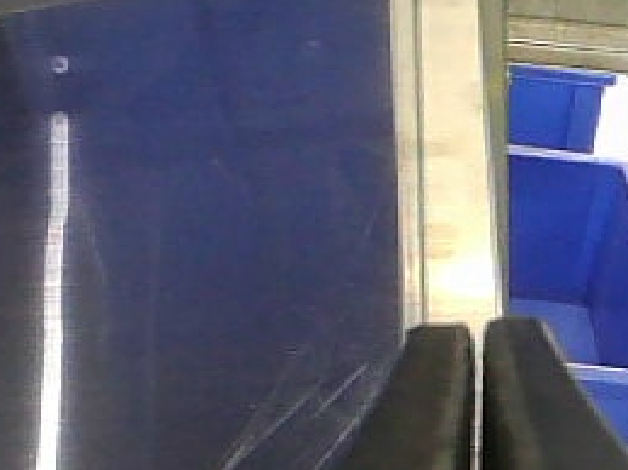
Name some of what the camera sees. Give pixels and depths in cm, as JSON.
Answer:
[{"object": "small blue bin", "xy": [597, 296], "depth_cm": 122.4}]

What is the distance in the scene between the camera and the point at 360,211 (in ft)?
1.434

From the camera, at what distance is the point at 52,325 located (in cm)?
39.3

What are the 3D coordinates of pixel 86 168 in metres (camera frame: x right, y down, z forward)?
(-0.087, -0.026, 0.477)

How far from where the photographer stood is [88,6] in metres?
0.612

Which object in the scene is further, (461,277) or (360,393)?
(461,277)

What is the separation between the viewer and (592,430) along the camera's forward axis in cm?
9.4

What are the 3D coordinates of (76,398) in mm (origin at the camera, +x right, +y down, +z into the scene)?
(-66, 46, 361)

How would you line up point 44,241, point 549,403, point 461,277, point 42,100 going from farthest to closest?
point 42,100, point 44,241, point 461,277, point 549,403

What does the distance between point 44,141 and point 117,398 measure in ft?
0.552

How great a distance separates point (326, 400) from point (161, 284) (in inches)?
3.28

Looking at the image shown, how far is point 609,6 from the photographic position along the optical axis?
0.705 meters

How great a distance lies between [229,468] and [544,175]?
3.021 ft

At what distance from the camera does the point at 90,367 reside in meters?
0.373

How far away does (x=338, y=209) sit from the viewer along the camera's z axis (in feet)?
1.436

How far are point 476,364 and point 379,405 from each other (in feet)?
0.042

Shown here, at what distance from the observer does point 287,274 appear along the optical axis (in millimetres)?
406
